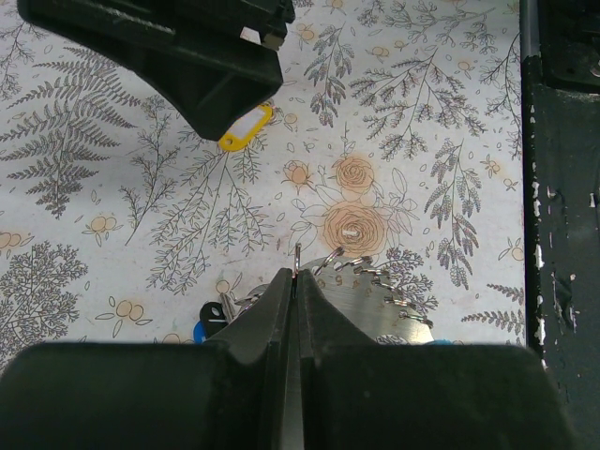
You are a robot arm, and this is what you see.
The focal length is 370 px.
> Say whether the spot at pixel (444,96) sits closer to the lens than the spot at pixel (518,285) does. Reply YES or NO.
NO
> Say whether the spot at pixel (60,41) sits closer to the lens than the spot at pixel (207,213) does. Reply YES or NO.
NO
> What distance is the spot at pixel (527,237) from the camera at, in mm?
Roughly 231 mm from the viewpoint.
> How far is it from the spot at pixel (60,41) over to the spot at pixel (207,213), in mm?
It's about 211 mm.
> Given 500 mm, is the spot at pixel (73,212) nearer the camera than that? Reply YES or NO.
YES
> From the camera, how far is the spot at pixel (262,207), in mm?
It's about 239 mm away.
